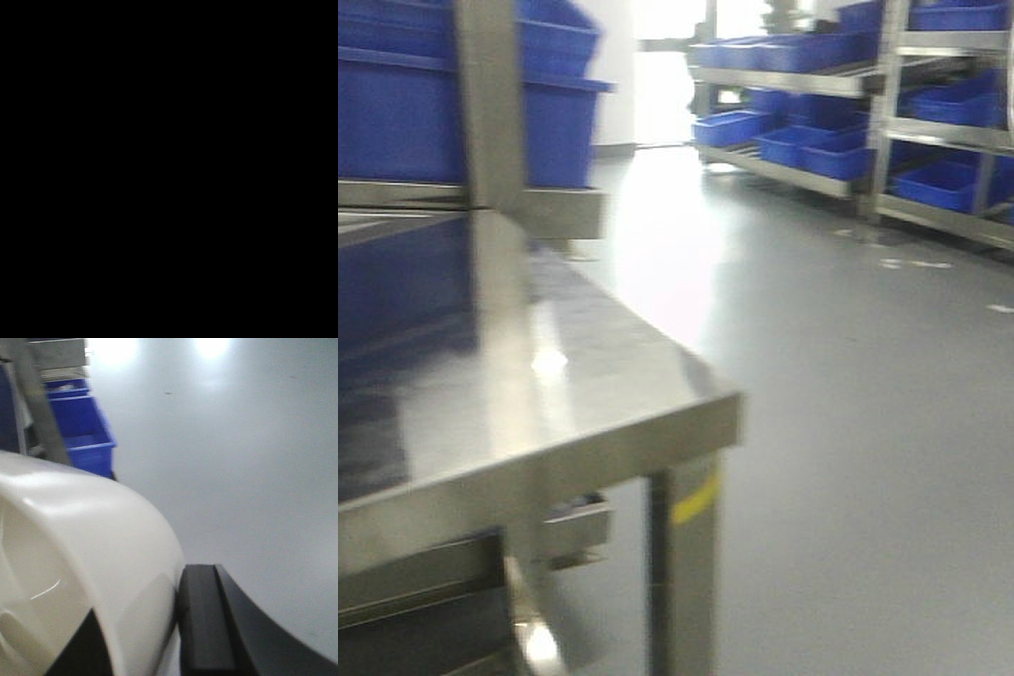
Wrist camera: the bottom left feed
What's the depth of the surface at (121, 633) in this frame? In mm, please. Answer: 77
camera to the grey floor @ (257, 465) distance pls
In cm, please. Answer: 161.1
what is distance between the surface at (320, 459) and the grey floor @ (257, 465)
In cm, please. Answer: 30.2
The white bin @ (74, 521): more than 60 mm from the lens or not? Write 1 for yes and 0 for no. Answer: 1
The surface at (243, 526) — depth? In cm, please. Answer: 136.2
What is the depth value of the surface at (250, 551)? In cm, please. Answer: 128.4
